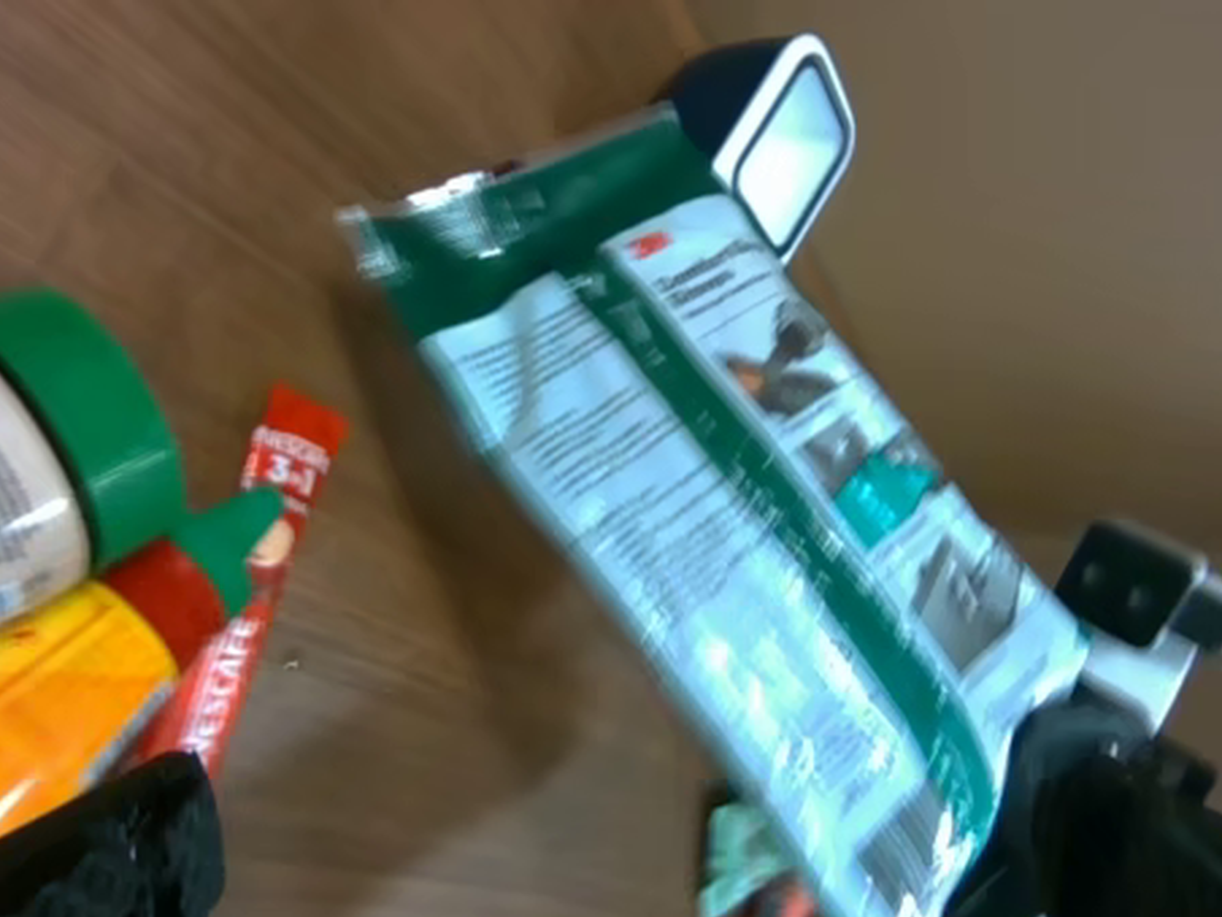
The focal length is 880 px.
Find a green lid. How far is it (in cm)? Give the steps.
Location: (31, 328)
Endpoints: (10, 292), (155, 537)
Apparent size = sqrt((155 - 10)^2 + (537 - 292)^2) = 285 px
True size ≈ 6.1 cm
Distance = focal length * true size / apparent size = 880 * 6.1 / 285 = 18.8 cm
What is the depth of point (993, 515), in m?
1.03
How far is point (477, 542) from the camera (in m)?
0.38
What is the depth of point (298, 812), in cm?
31.4
